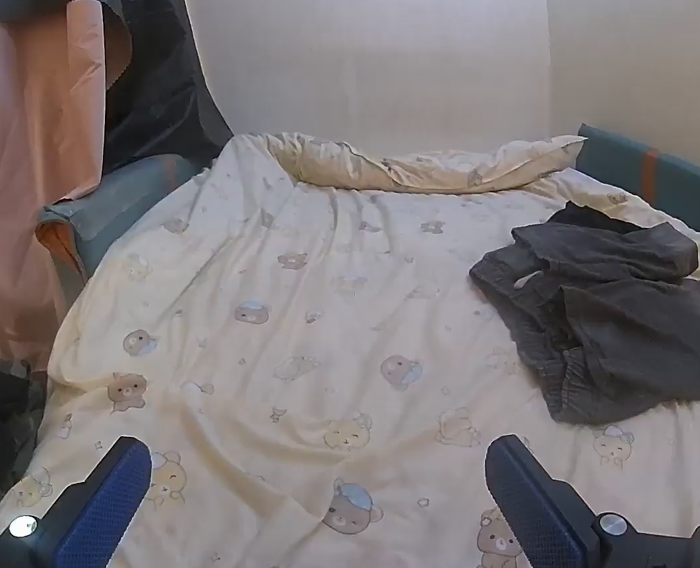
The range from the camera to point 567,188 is 103 cm.
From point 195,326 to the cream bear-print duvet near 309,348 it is 17 cm.
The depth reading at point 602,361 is 38 cm.
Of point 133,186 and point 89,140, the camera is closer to point 89,140.
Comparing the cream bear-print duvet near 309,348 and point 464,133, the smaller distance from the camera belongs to the cream bear-print duvet near 309,348.
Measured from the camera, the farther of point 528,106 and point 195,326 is point 528,106.
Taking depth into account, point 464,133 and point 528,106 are 35 cm apart.
